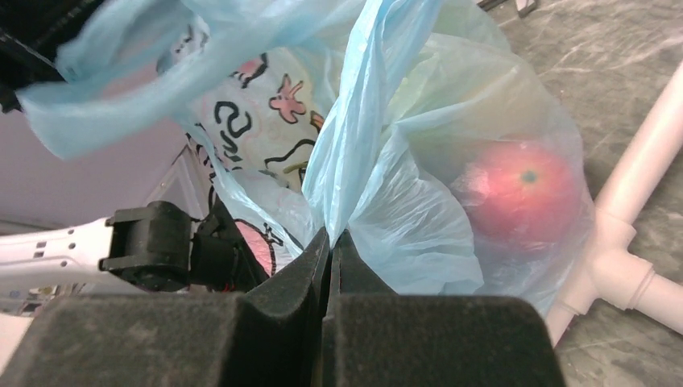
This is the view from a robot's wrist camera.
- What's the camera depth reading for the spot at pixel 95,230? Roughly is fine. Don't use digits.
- Thirty-six centimetres.
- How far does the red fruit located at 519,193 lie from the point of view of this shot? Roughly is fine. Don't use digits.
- Twenty-two centimetres.
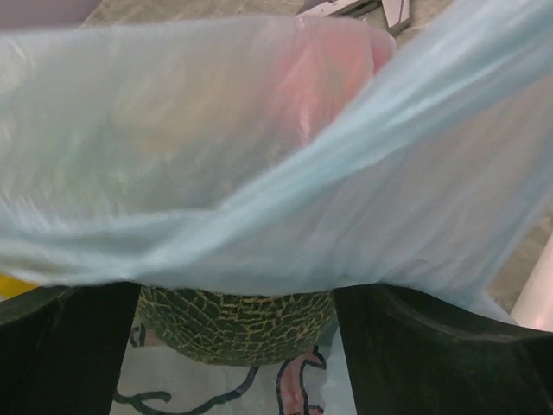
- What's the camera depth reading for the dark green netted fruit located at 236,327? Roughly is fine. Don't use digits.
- Thirteen centimetres.
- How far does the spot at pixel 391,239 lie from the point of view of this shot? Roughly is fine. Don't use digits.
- Nine centimetres.
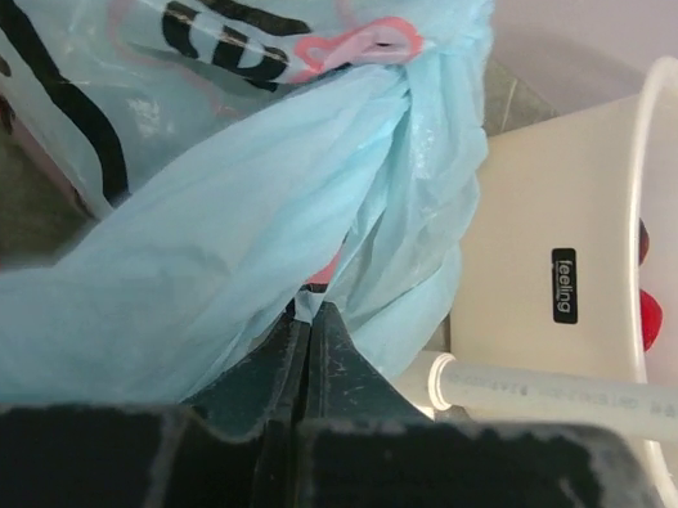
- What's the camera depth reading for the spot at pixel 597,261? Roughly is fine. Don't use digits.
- Thirty-one centimetres.
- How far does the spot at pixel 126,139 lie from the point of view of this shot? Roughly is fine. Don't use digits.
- Fifteen centimetres.
